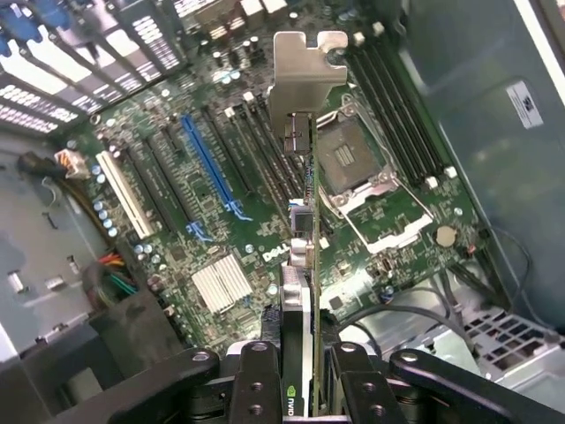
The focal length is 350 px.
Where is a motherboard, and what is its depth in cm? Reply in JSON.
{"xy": [192, 183], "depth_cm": 32.7}
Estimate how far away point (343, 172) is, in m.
0.328
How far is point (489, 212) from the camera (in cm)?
32.0
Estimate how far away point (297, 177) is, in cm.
32.5
